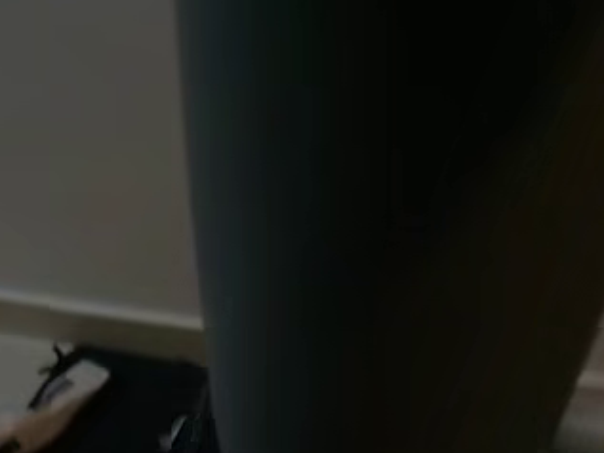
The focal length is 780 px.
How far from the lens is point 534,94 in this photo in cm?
4.5

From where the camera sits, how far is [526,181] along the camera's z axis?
0.048 metres

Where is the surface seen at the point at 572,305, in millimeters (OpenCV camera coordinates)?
(20, 6, 55)

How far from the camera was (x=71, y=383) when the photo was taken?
2.971ft

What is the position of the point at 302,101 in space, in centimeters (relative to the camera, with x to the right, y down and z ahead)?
(0.0, -0.7, 4.8)

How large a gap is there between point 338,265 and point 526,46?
18mm

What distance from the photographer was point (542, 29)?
4.3 centimetres

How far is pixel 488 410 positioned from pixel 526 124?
24mm

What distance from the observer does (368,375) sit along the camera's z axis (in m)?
0.056

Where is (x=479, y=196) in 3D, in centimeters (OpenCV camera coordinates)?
(1.1, -0.2, 4.8)

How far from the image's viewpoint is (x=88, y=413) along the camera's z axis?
903mm

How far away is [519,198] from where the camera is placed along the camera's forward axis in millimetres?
48

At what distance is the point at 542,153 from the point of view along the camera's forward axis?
4.7cm

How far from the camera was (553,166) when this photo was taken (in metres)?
0.047
